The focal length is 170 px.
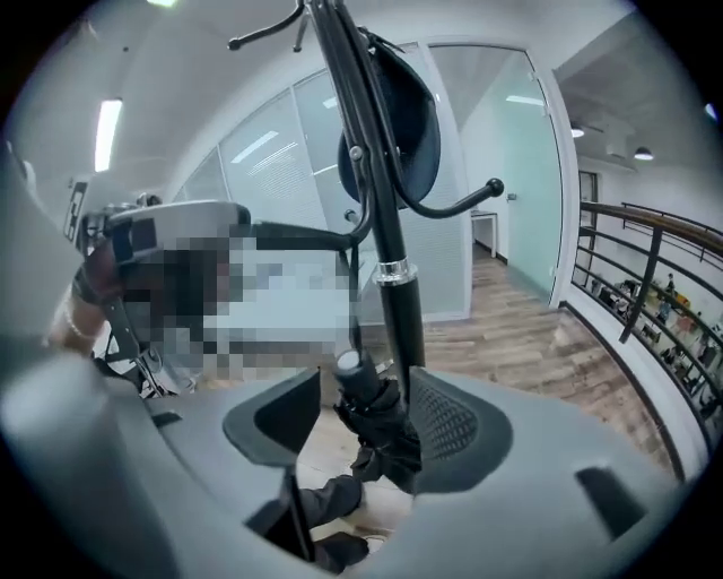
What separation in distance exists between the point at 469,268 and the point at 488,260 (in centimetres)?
152.2

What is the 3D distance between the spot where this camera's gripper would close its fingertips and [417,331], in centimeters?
12.8

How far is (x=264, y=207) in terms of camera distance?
1467 mm

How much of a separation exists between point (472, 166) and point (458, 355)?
2681 mm

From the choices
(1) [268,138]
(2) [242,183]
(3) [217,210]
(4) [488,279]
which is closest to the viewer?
(3) [217,210]

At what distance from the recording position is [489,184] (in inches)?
5.79

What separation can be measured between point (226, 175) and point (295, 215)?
109.1 cm

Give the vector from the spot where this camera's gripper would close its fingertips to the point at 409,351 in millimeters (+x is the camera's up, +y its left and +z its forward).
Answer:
(-34, -68, 109)

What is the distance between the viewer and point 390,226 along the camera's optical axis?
16.1 centimetres

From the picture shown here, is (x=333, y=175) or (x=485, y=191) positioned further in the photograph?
(x=333, y=175)

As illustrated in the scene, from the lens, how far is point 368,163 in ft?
0.441

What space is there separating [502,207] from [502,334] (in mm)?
1847

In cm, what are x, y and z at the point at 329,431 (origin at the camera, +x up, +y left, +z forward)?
(-84.9, 20.3, 80.8)

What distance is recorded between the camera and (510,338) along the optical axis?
1.045 meters

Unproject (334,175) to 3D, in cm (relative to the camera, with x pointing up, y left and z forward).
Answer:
(87.1, 23.0, 120.4)

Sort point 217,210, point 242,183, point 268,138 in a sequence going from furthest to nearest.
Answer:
point 242,183
point 268,138
point 217,210

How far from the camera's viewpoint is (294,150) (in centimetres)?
116.9

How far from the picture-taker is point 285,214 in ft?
4.762

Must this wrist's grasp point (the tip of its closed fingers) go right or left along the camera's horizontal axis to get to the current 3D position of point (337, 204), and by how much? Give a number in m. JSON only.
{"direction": "left", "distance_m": 0.212}

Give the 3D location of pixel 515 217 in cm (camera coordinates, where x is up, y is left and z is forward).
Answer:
(80.3, -178.4, 153.6)

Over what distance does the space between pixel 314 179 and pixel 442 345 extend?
1.684m

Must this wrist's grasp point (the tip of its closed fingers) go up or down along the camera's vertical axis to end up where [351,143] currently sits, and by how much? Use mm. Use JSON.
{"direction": "up", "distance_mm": 186}

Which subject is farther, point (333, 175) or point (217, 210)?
point (333, 175)

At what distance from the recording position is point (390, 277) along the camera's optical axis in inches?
7.20

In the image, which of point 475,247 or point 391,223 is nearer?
point 391,223

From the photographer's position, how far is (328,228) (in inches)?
56.21

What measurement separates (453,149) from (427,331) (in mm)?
1417
